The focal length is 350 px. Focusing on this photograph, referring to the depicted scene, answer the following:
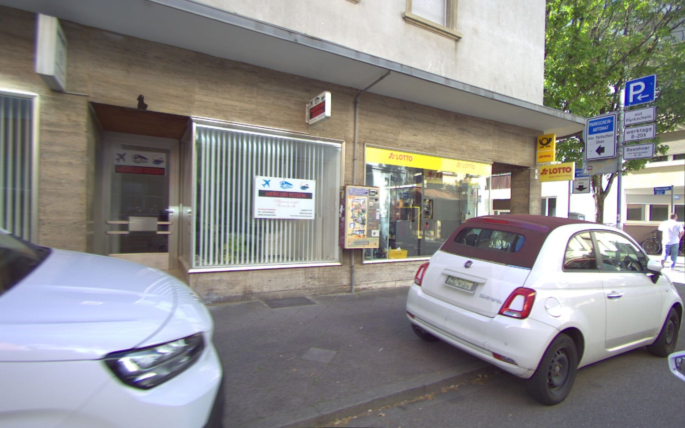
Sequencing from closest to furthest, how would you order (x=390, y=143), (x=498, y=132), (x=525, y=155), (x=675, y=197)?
(x=390, y=143) → (x=498, y=132) → (x=525, y=155) → (x=675, y=197)

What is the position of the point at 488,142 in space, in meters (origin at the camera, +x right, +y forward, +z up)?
(3.30, 8.10, 1.65)

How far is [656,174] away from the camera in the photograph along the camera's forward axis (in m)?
16.4

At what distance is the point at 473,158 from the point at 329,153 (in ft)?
11.3

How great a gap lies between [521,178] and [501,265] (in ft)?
22.2

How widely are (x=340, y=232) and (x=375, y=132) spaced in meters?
1.93

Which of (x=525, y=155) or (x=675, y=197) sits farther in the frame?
(x=675, y=197)

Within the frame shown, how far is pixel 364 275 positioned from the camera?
6437 millimetres

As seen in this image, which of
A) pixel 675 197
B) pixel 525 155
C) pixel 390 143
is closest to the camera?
pixel 390 143

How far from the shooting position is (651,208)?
65.6ft

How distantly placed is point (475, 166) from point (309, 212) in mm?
4185

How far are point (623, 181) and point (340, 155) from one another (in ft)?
59.0

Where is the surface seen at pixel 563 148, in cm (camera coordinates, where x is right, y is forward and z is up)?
(1036, 1668, 313)

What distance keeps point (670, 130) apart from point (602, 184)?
4.39m

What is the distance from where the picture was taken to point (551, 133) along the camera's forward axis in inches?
338

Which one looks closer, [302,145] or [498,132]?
[302,145]

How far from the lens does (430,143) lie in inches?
283

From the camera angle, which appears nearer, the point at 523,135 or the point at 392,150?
the point at 392,150

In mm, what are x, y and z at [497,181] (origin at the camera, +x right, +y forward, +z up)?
(10314, 23723, 2256)

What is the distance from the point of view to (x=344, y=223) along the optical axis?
585 centimetres

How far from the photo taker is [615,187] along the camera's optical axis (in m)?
17.8

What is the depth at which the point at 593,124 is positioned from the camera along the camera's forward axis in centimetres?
635

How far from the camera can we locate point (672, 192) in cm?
1421
